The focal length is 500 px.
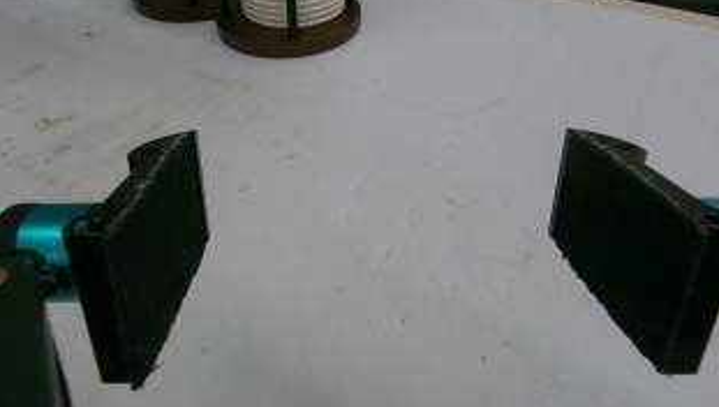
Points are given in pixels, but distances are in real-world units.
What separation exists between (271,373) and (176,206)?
0.102m

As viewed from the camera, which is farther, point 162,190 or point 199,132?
point 199,132

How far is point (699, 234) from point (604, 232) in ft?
0.075

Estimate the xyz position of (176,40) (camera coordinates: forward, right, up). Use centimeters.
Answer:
(35.7, -13.3, 11.9)

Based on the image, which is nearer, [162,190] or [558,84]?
[162,190]

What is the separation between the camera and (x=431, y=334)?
0.622 feet

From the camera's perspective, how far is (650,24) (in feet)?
1.215

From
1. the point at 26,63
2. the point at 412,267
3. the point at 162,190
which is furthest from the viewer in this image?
the point at 26,63

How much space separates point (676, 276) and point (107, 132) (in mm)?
280

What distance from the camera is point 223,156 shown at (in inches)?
10.34

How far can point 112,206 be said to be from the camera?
0.076 metres

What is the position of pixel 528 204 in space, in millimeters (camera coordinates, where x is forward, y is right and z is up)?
(238, 79, 0)

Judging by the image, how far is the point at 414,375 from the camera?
7.00 inches

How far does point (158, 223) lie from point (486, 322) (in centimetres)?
14.1

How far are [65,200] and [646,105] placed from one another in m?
0.320

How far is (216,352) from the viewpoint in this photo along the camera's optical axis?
183 mm

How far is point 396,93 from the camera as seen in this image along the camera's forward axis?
0.306m

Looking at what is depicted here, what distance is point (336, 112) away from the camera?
0.956ft

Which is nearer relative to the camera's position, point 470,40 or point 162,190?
point 162,190

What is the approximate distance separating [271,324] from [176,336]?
3.6 centimetres

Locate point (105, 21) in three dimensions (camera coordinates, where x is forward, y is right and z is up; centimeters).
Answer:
(38.1, -20.0, 14.3)

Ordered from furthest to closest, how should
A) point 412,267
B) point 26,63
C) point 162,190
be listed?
point 26,63
point 412,267
point 162,190

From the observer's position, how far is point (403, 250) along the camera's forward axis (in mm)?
218
